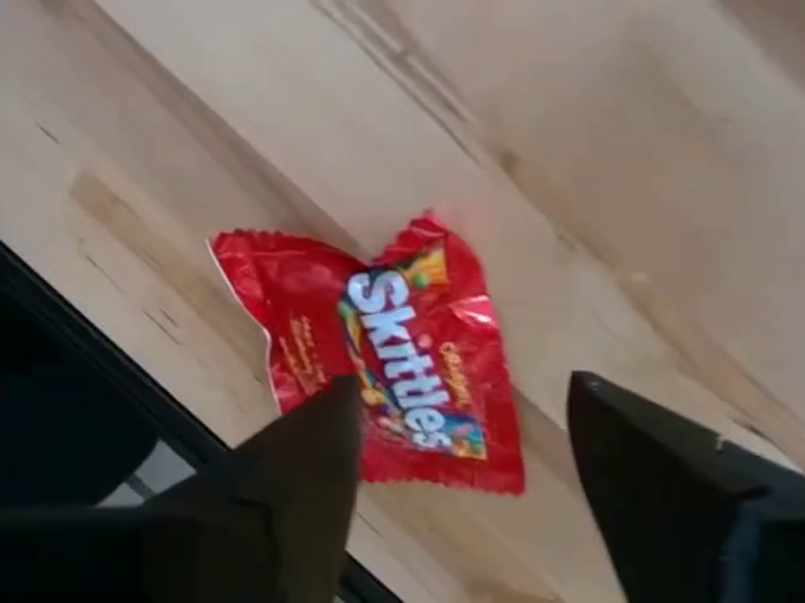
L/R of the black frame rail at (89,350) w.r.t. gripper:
Left
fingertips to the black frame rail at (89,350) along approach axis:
3.0 inches
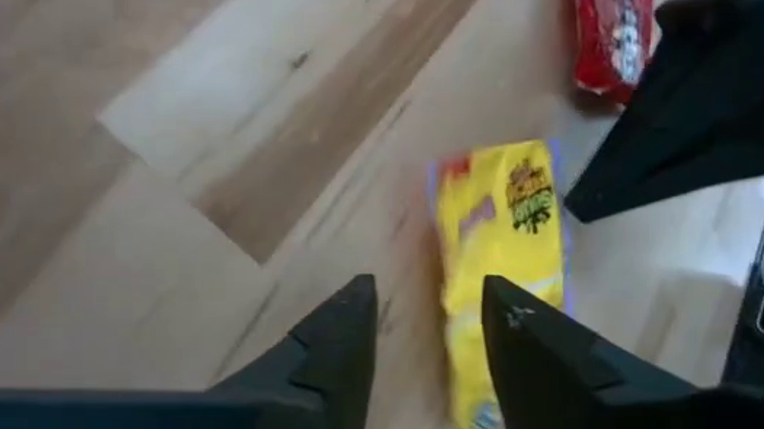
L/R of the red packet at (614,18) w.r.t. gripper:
Right
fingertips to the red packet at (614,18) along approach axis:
3.9 inches
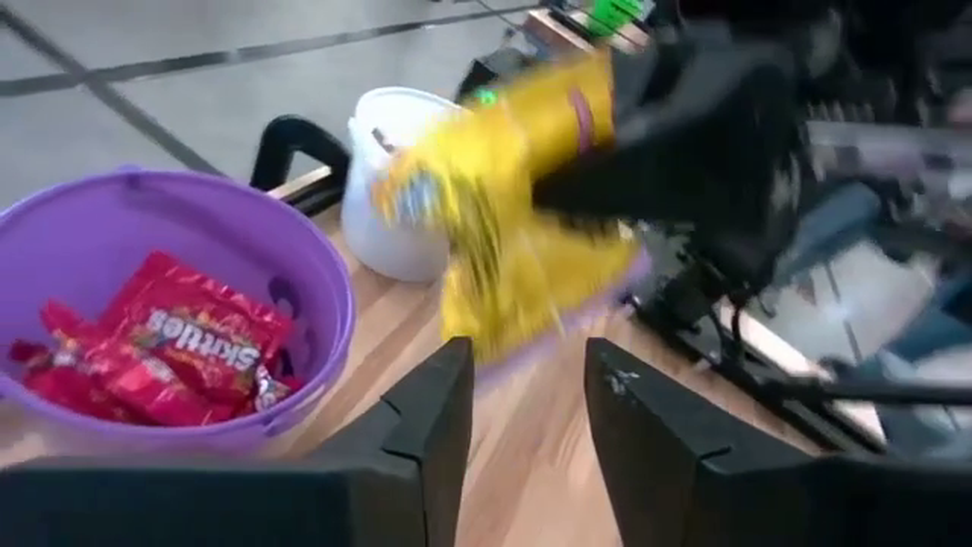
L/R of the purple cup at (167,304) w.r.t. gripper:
Left
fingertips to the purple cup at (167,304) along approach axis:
5.5 inches
